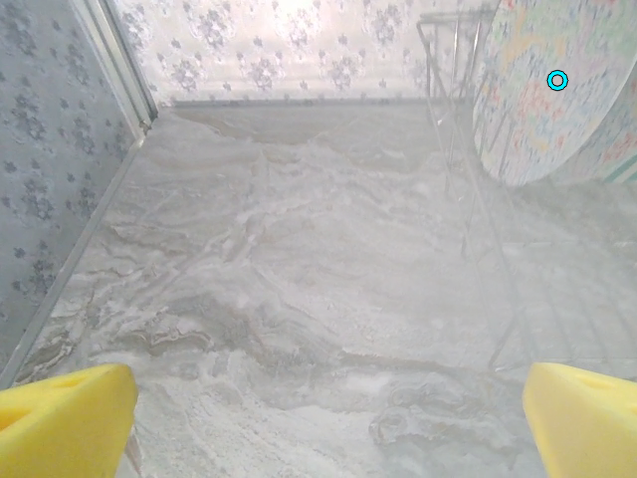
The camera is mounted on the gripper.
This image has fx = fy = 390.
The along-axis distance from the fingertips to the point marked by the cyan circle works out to 31.3cm.
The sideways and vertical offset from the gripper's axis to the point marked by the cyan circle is 20.8cm to the right and 5.1cm up.
